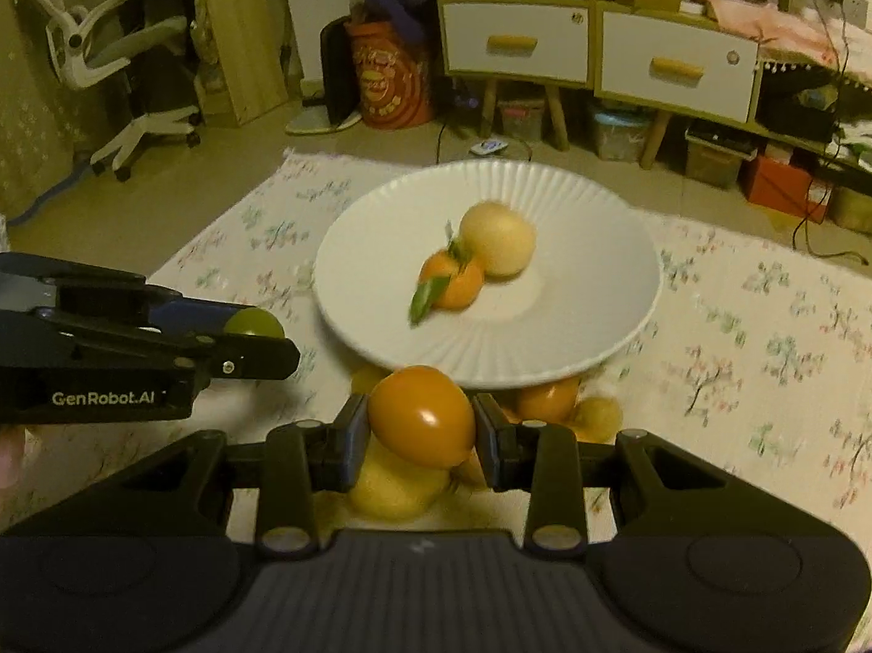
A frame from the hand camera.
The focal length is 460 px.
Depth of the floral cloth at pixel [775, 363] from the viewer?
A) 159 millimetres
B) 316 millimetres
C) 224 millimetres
C) 224 millimetres
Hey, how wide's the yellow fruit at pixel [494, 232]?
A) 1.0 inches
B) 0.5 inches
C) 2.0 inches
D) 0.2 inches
C) 2.0 inches
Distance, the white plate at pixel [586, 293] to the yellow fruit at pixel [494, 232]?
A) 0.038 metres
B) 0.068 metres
B) 0.068 metres
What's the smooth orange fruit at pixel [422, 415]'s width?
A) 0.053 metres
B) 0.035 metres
B) 0.035 metres
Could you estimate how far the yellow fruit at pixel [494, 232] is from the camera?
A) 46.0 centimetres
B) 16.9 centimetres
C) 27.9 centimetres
C) 27.9 centimetres
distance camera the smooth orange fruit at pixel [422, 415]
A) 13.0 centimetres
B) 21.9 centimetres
A) 13.0 centimetres
